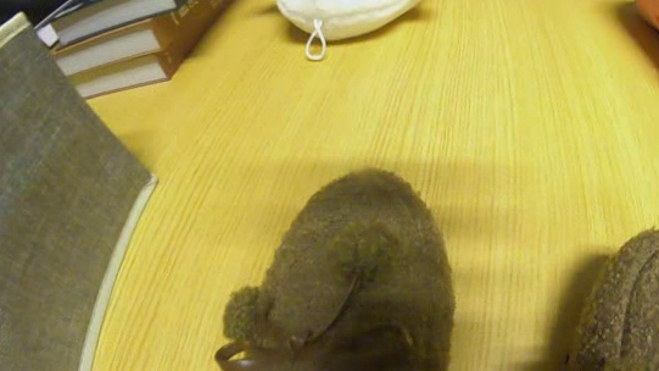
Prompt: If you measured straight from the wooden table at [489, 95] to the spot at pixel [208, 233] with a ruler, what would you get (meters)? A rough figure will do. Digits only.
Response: 0.22

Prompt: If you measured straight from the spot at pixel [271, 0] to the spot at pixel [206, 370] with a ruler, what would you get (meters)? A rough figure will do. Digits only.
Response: 0.46

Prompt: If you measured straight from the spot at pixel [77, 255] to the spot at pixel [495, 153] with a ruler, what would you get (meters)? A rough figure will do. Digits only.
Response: 0.27

